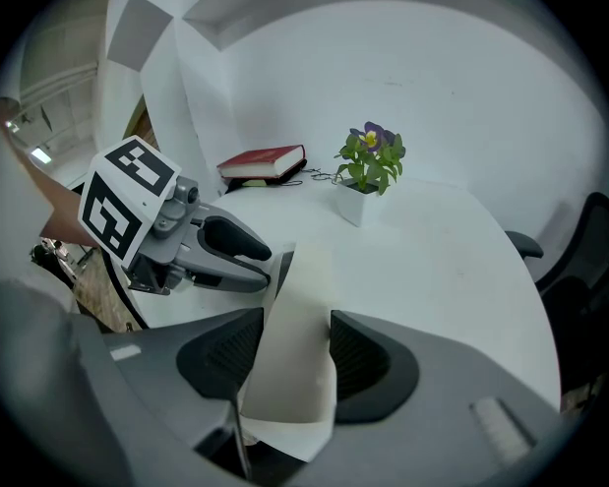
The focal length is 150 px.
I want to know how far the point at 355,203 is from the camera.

0.215 m.

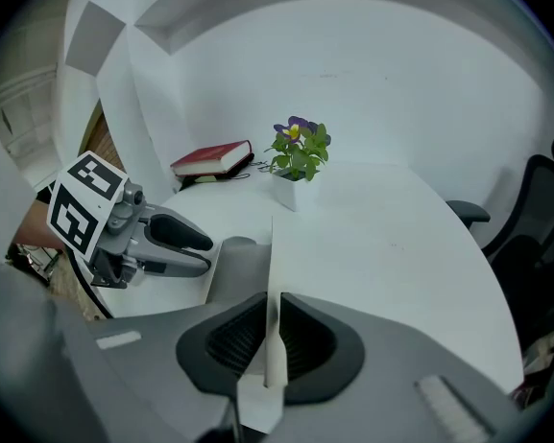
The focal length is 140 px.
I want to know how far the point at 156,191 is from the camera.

0.465 m.

